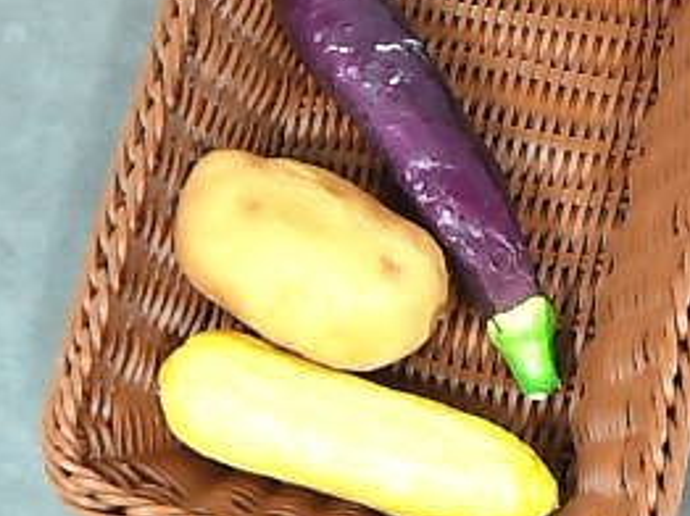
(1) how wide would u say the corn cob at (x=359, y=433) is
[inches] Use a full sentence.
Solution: In reality, the corn cob at (x=359, y=433) is 1.5 in wide.
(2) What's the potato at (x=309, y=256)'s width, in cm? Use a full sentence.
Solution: The potato at (x=309, y=256) measures 5.4 cm across.
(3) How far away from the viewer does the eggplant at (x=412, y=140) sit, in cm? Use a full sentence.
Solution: The depth of the eggplant at (x=412, y=140) is 38.0 cm.
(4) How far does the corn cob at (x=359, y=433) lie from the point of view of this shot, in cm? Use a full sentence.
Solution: The camera sees the corn cob at (x=359, y=433) at a depth of 36.5 cm.
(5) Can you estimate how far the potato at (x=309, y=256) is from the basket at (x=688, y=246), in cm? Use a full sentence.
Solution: A straight line from the basket at (x=688, y=246) to the potato at (x=309, y=256) would be 11.3 cm long.
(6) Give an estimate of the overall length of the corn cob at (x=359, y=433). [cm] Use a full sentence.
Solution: Measured along its longest side, the corn cob at (x=359, y=433) is about 13.1 cm.
